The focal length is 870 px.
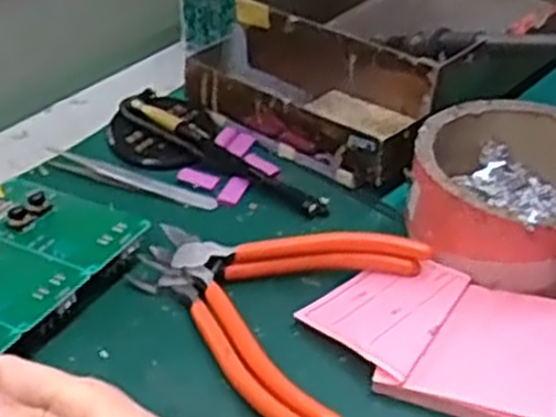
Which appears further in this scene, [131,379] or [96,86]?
[96,86]

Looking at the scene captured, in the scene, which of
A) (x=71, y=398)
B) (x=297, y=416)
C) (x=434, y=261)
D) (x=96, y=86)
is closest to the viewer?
(x=71, y=398)

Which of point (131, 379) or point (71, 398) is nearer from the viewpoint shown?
point (71, 398)

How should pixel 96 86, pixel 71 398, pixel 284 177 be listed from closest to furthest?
pixel 71 398, pixel 284 177, pixel 96 86

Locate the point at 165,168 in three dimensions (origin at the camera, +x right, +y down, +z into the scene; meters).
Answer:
(-0.070, -0.024, 0.545)

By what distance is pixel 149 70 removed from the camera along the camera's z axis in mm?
636

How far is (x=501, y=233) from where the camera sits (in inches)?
17.18

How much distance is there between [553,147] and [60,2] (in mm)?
440

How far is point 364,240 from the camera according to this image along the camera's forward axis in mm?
459

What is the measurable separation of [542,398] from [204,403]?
15.8 cm

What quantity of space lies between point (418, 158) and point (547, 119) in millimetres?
99

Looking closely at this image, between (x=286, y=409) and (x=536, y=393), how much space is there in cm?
11.8

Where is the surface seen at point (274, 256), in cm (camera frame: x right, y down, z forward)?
(-0.2, 2.6, 46.4)

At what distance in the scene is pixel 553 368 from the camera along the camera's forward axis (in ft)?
1.35

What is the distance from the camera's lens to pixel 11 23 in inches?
28.54

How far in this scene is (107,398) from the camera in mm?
279

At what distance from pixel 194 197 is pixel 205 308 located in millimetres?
103

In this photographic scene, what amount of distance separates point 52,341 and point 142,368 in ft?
0.17

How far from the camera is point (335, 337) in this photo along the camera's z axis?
42.9 centimetres

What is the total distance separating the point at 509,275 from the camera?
1.480 ft

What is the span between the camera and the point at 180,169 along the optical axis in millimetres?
539

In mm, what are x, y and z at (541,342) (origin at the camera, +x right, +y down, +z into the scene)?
(129, 66, 423)
